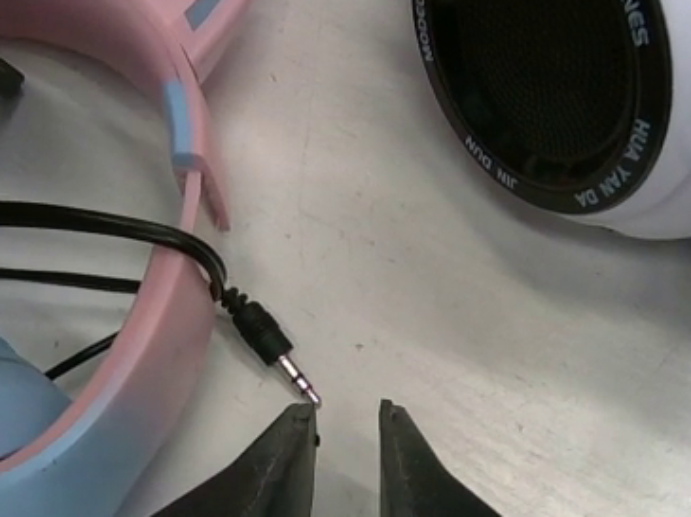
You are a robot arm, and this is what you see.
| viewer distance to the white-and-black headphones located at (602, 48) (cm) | 12.7 |
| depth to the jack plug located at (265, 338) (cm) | 17.6 |
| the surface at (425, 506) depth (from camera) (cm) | 9.0 |
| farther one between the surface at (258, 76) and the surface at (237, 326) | surface at (258, 76) |
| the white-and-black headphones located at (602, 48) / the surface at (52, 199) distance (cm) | 14.5 |
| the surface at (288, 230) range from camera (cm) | 19.3 |
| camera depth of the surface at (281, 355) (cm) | 17.6 |
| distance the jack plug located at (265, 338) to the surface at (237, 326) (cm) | 0.8 |
